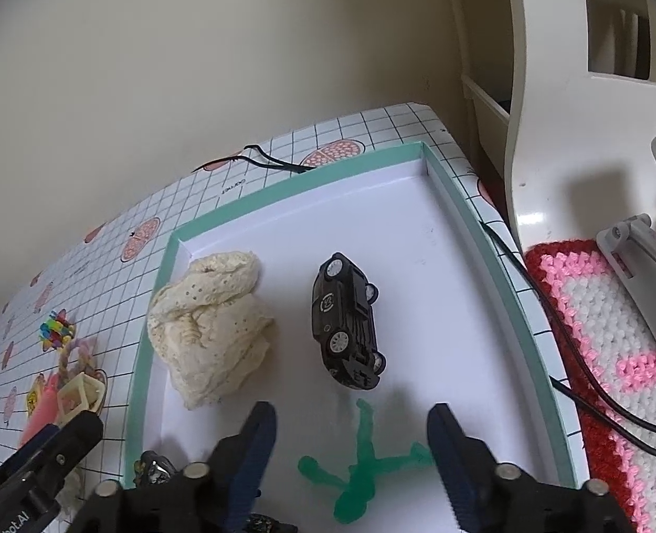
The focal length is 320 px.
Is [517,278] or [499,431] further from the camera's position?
[517,278]

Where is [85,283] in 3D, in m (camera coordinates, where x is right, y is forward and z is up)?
(-0.350, 0.372, -0.006)

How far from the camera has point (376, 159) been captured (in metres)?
0.242

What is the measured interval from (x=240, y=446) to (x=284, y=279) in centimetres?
14.8

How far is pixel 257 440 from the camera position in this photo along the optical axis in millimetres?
88

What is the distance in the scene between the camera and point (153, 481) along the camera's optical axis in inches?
4.92

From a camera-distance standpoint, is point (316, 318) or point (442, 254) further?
point (442, 254)

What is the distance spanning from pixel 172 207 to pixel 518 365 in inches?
16.08

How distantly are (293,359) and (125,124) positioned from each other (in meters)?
0.492

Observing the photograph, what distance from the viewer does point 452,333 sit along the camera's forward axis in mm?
161

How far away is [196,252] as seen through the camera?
0.936 feet

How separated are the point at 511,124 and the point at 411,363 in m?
0.159

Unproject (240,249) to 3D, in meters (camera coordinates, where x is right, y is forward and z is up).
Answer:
(-0.072, 0.263, 0.015)

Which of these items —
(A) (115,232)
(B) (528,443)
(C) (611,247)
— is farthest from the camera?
(A) (115,232)

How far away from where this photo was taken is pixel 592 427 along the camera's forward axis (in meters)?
0.109

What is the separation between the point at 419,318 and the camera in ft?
0.566

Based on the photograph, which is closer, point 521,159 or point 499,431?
point 499,431

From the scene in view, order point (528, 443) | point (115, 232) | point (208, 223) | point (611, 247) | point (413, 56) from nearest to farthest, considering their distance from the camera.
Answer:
point (528, 443), point (611, 247), point (208, 223), point (413, 56), point (115, 232)

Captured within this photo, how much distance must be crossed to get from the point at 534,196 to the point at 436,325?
0.123 meters

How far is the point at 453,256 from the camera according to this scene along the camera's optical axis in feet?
0.626

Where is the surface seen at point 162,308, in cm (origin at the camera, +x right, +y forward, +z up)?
(-10.1, 17.8, -2.2)

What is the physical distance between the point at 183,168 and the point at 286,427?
1.588 feet

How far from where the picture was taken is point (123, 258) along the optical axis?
356 millimetres
